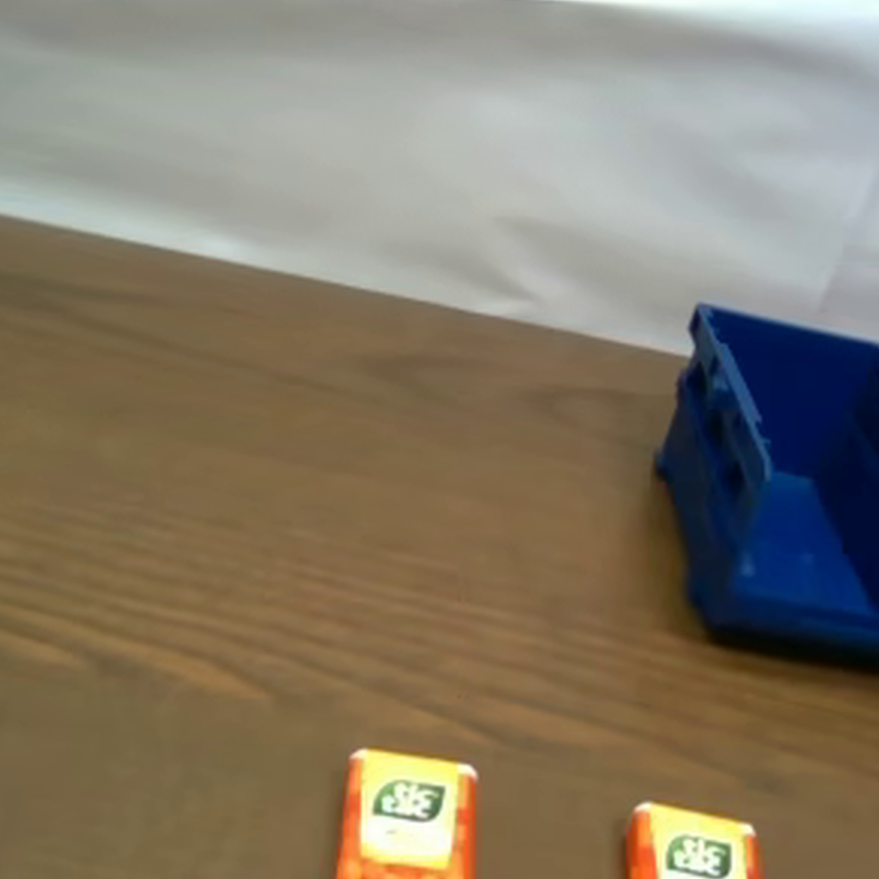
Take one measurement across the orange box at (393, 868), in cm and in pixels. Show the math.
True size ≈ 3.7 cm
Edges: (337, 861), (472, 878)
Apparent size = sqrt((472 - 337)^2 + (878 - 861)^2) = 136 px
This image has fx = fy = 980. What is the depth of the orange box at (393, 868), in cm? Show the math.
Depth = focal length * true size / apparent size = 980 * 3.7 / 136 = 26.7 cm
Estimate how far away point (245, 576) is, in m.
0.369
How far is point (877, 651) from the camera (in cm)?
37.1
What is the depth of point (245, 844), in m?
0.276
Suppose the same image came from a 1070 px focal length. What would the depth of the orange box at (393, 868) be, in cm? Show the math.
Depth = focal length * true size / apparent size = 1070 * 3.7 / 136 = 29.1 cm
